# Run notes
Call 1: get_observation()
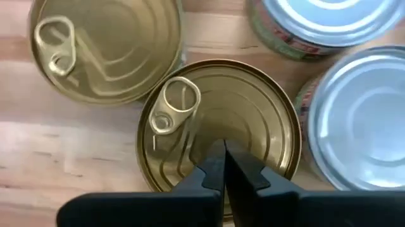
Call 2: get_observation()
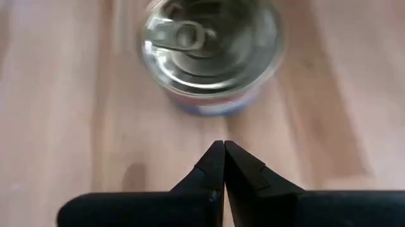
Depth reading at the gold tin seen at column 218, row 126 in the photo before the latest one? 4.2 inches
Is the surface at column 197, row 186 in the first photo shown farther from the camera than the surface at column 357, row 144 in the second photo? no
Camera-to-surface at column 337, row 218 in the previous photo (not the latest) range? 1.4 inches
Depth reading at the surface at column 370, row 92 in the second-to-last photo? 4.1 inches
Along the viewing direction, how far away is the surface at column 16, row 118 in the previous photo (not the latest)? 5.6 inches
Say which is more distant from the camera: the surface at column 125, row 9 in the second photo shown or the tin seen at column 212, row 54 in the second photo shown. the surface at column 125, row 9 in the second photo shown
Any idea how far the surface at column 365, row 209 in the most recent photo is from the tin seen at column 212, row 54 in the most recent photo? 4.1 inches
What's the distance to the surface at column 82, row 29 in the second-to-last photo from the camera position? 4.2 inches
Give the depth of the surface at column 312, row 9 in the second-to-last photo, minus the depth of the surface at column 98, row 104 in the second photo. -2.0 inches
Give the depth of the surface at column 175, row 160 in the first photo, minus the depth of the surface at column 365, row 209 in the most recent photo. 2.8 inches
